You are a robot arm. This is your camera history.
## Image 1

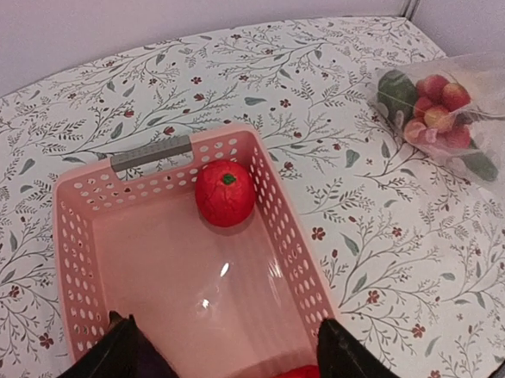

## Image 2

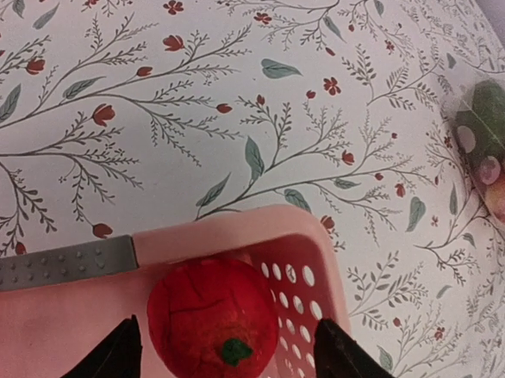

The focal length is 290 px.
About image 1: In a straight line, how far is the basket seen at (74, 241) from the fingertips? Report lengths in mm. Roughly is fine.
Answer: 223 millimeters from the fingertips.
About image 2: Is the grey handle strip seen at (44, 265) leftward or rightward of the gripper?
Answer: Easy: left.
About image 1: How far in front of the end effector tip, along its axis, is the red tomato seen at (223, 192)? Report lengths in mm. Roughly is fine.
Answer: Around 178 millimeters forward.
